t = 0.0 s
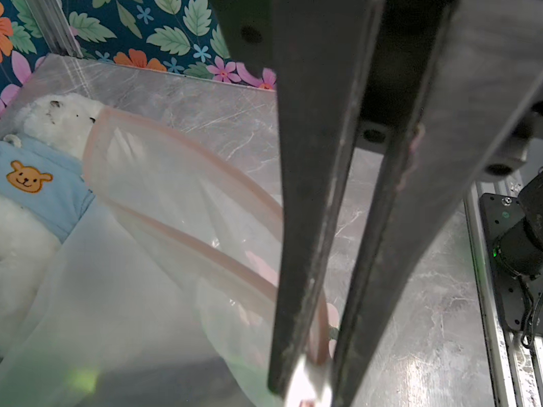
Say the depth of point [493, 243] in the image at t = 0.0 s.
43.9 cm
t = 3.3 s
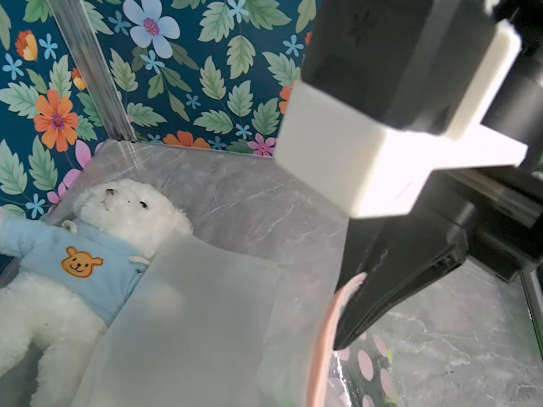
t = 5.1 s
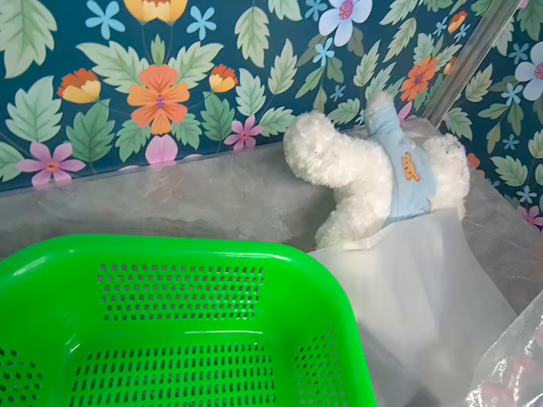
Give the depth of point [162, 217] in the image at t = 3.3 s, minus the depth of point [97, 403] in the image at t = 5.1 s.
18.1 cm
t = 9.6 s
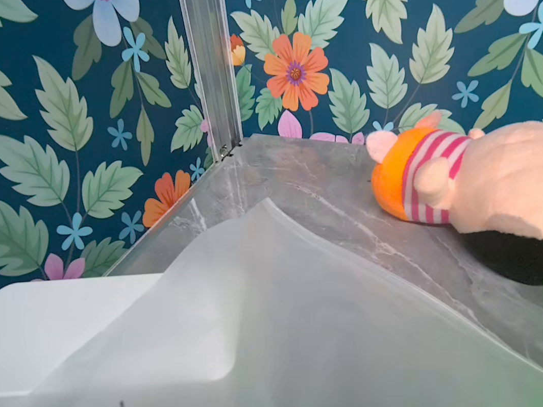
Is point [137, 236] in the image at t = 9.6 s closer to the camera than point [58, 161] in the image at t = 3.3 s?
yes
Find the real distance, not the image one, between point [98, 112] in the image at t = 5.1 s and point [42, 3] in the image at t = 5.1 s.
10.9 cm
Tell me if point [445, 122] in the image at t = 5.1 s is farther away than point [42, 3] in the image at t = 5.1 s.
yes
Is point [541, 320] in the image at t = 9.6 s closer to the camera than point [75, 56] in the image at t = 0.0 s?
yes
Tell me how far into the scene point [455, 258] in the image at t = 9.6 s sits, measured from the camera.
26.2 cm
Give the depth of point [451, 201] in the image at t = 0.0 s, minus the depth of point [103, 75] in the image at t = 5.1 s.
-32.8 cm
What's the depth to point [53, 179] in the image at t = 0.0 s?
40.4 cm
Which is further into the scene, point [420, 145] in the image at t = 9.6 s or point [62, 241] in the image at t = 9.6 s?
point [62, 241] in the image at t = 9.6 s
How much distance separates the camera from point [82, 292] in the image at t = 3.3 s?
37.9 cm
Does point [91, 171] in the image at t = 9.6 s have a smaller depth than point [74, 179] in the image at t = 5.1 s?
yes
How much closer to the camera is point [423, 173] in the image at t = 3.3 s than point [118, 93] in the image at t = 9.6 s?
30.7 cm
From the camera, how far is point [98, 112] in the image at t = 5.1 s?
41.5 cm
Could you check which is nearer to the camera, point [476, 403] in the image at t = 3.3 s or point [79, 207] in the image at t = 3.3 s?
point [476, 403] in the image at t = 3.3 s
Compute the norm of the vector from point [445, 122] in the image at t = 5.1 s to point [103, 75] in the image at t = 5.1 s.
68.5 cm
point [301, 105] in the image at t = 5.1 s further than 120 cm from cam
no
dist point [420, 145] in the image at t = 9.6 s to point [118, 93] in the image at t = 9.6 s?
30.9 cm
